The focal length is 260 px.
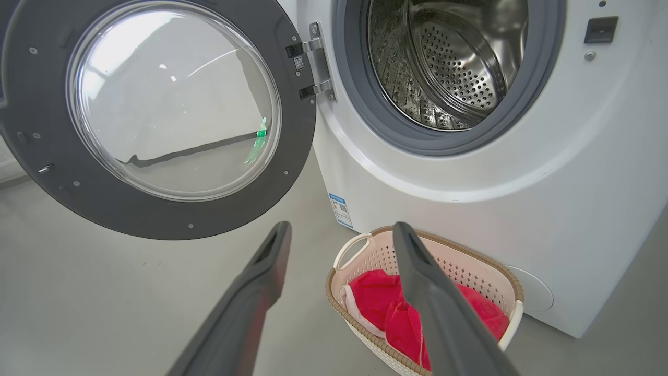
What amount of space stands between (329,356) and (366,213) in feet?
1.105

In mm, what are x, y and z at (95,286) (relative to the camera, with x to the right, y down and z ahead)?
(-852, 277, 888)

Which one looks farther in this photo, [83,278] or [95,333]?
[83,278]

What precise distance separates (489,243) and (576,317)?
17.2 cm

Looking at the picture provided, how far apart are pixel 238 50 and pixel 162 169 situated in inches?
9.19

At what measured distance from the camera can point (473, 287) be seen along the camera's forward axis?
494 mm

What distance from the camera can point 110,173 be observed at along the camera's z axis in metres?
0.387

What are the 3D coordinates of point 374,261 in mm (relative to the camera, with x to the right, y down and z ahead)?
(91, 117, 577)

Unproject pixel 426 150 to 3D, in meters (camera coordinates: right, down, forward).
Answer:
(0.162, -0.103, 0.450)

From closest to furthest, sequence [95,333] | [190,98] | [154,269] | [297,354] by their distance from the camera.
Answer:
[190,98] < [297,354] < [95,333] < [154,269]

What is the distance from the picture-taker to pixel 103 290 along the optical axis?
2.835 ft

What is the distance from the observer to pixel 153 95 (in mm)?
384

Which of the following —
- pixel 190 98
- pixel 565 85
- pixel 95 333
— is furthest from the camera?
pixel 95 333

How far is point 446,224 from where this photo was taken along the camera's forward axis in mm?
483

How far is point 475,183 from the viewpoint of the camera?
412 mm

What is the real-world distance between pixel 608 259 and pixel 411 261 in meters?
0.403

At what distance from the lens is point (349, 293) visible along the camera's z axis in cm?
50.7

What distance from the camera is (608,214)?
288mm

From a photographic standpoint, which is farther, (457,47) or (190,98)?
(457,47)

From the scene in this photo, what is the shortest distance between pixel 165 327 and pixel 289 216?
49.5cm

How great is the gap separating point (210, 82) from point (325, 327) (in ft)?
1.751

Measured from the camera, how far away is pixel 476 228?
17.26 inches

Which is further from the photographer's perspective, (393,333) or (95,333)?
(95,333)
